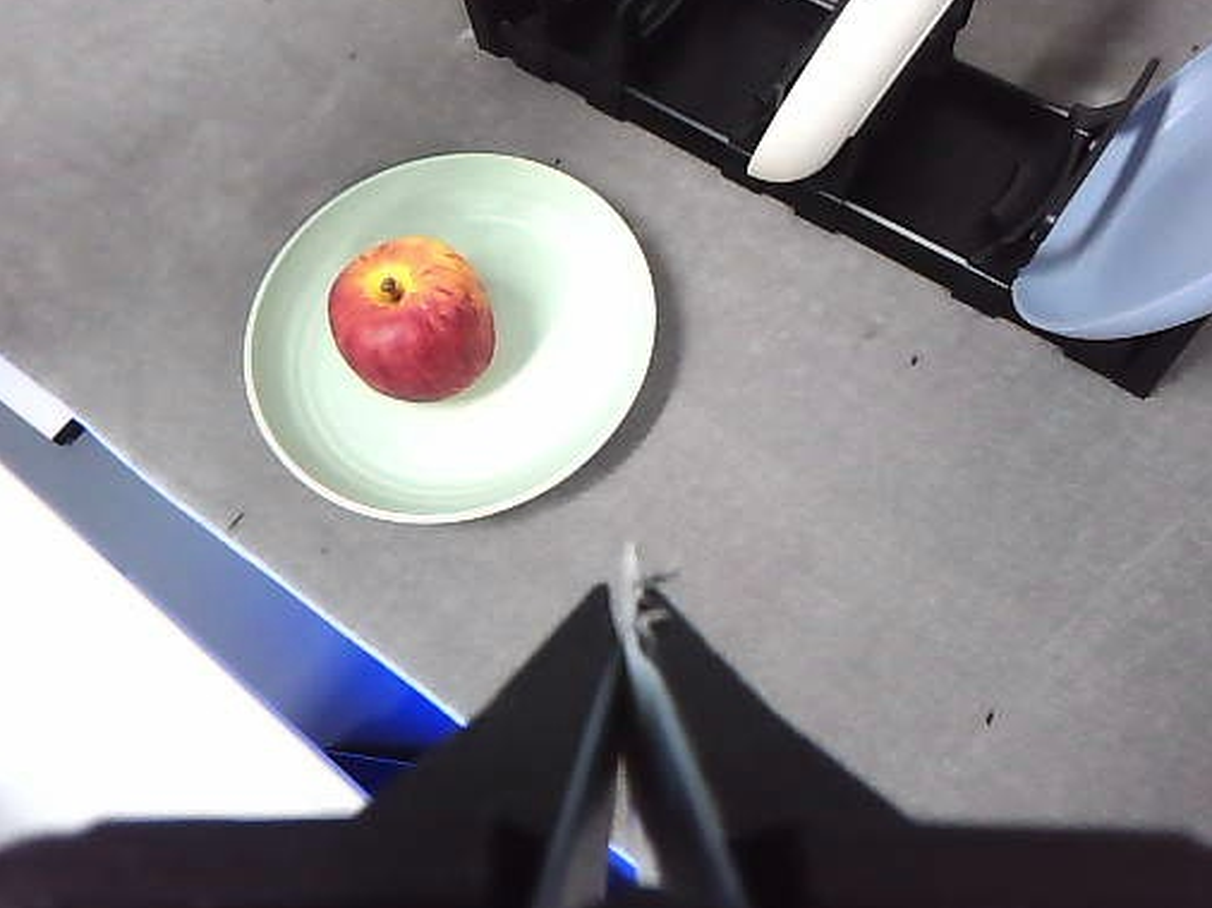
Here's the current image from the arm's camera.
By my estimate, the apple located at 410,315 is 0.470 m from the camera.
The rack located at 631,3 lies at roughly 0.525 m from the camera.
The physical width of the apple located at 410,315 comes out to 0.070 m.
The real width of the plate located at 540,350 is roughly 0.197 m.
The z-distance from the camera to the plate located at 540,350 is 0.530 m.
